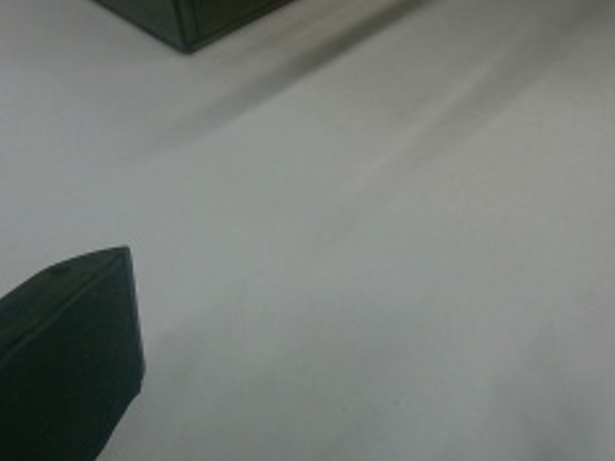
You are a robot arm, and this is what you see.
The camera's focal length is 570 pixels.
Along the camera's viewing axis, the point at 553,431 is 0.134 meters out.
The 3D distance between the point at 40,412 and the point at 178,66 comes to 0.188 meters.
Going straight from the point at 402,118 to the point at 241,214 covers 0.075 meters.
Measured from the camera, the point at 155,355 is 0.150 meters away.
Of the point at 178,66 and the point at 517,451, the one nearer the lens is the point at 517,451.
Relative to the camera, the point at 40,412 sits at a depth of 0.069 meters.
